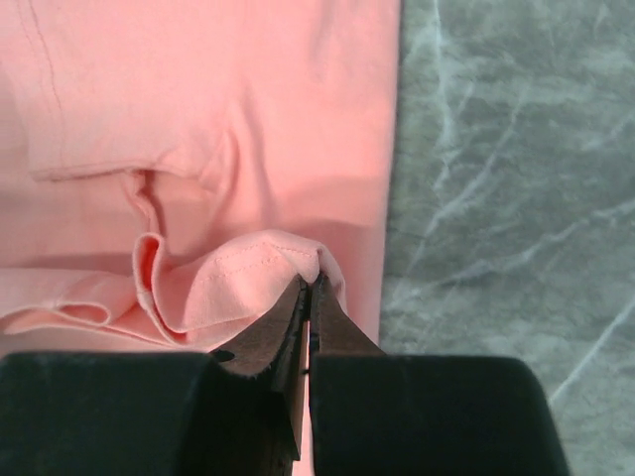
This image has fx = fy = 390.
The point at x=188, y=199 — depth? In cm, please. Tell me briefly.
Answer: The point at x=188, y=199 sits about 19.7 centimetres away.
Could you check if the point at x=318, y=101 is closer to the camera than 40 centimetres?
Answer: yes
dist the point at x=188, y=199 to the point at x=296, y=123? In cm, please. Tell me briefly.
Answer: Around 6.9 centimetres, point to point.
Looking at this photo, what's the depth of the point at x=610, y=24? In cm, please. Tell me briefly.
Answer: About 16.5 centimetres from the camera.
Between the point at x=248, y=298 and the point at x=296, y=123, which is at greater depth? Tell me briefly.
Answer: The point at x=296, y=123 is the more distant one.
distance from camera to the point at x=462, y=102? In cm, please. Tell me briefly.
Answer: I'd estimate 17.8 centimetres.
